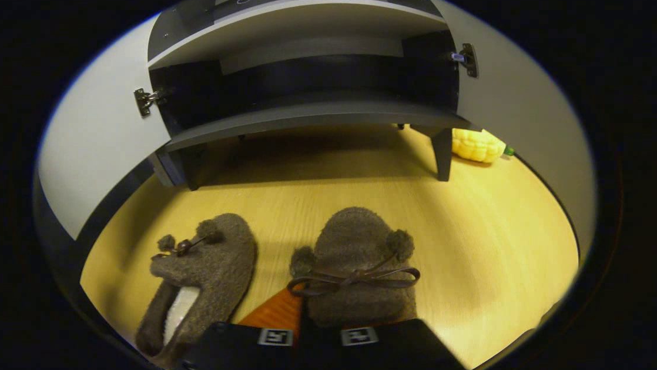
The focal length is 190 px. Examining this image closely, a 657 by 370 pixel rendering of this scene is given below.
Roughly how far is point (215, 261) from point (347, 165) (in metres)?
0.241

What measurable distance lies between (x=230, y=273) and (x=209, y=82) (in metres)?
0.476

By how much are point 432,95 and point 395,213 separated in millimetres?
228

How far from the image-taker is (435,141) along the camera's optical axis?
9.03 inches

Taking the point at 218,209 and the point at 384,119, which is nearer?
the point at 384,119

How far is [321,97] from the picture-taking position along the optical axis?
0.309 m

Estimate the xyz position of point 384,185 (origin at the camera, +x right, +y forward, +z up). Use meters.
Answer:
(0.078, 0.252, 0.001)

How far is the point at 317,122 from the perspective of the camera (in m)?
0.222

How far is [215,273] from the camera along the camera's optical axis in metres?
0.112

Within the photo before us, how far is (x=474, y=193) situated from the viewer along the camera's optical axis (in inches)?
8.64

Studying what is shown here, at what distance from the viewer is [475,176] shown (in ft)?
0.828

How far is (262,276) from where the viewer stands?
0.513 ft

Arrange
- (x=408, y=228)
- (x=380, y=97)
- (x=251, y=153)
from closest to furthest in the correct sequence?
(x=408, y=228), (x=380, y=97), (x=251, y=153)

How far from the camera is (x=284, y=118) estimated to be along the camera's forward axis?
0.222 metres

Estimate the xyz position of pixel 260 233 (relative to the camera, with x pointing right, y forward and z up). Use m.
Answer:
(-0.079, 0.202, -0.064)

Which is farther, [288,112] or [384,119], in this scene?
[288,112]

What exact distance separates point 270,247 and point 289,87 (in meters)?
0.419

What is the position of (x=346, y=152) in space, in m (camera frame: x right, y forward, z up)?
(0.033, 0.333, 0.067)

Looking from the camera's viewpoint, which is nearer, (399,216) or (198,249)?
(198,249)

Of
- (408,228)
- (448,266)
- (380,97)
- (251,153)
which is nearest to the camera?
(448,266)

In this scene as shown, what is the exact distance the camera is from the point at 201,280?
0.328ft

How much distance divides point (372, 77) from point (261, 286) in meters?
0.498

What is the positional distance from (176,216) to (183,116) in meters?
0.229
